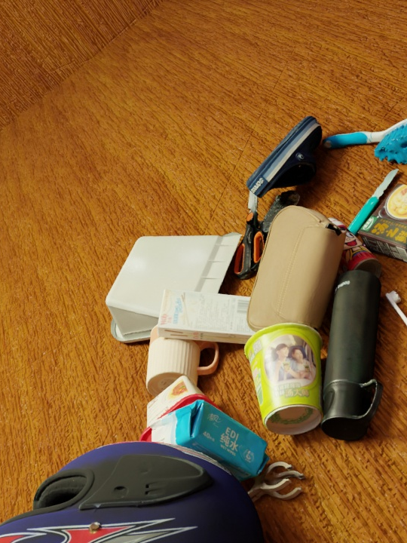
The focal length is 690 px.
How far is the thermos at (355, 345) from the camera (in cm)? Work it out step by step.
Opposite edges: (362, 270), (348, 441)
Actual span parallel to the image plane ~ 23.3 cm
Span in pixels = sqrt((362 - 348)**2 + (441 - 270)**2) = 172 px
Depth = focal length * actual span / span in pixels = 690 * 23.3 / 172 = 93.5 cm
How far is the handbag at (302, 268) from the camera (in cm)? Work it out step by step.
Opposite edges: (293, 205), (258, 330)
Actual span parallel to the image plane ~ 19.8 cm
Span in pixels = sqrt((293 - 258)**2 + (330 - 205)**2) = 130 px
Depth = focal length * actual span / span in pixels = 690 * 19.8 / 130 = 105.1 cm
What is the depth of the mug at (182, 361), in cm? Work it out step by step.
Opposite edges: (147, 360), (219, 360)
Actual span parallel to the image plane ~ 11.6 cm
Span in pixels = 219 - 147 = 72 px
Depth = focal length * actual span / span in pixels = 690 * 11.6 / 72 = 111.2 cm
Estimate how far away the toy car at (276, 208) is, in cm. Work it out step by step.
Opposite edges: (261, 229), (298, 192)
Actual span parallel to the image plane ~ 9.6 cm
Span in pixels = sqrt((298 - 261)**2 + (229 - 192)**2) = 52 px
Depth = focal length * actual span / span in pixels = 690 * 9.6 / 52 = 127.4 cm
